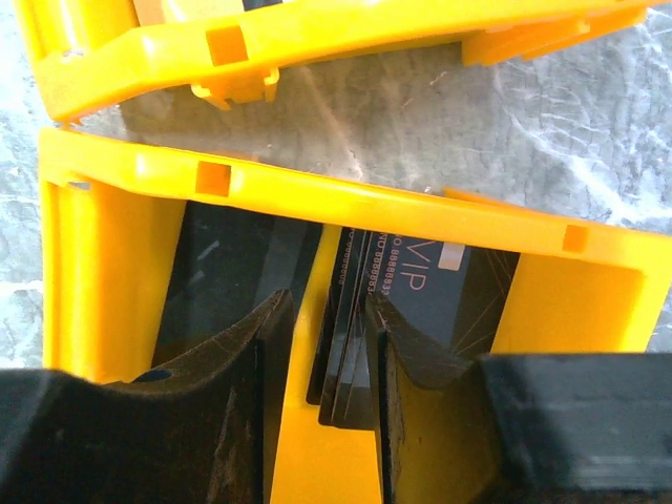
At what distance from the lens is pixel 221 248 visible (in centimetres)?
16.5

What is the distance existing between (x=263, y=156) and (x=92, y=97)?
7.2 centimetres

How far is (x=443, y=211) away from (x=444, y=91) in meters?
0.091

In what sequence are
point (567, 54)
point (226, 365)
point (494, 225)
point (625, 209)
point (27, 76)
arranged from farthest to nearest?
point (625, 209) → point (567, 54) → point (27, 76) → point (494, 225) → point (226, 365)

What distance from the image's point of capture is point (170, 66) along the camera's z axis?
0.259ft

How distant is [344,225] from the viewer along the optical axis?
0.093 meters

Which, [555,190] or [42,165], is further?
[555,190]

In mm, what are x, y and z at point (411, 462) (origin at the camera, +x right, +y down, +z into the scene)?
(12, 38, 72)

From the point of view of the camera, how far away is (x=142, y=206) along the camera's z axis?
0.134 metres

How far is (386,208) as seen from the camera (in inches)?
3.69

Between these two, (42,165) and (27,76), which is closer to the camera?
(42,165)

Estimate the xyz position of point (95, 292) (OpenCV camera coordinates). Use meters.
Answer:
(-0.074, 0.013, 0.121)

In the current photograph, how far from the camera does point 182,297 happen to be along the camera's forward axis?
0.168 meters

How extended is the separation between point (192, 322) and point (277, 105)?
0.094 meters

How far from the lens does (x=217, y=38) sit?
79mm

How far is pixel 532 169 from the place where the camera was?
0.182m

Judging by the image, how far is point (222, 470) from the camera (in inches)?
2.82

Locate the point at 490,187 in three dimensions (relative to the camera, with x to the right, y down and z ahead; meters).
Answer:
(0.065, -0.027, 0.181)

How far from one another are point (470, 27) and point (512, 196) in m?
0.108

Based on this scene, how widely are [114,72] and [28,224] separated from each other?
102 millimetres

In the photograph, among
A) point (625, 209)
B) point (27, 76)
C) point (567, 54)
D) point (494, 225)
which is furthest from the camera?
point (625, 209)

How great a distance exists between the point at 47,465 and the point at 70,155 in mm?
92

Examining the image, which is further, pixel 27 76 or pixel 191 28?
pixel 27 76
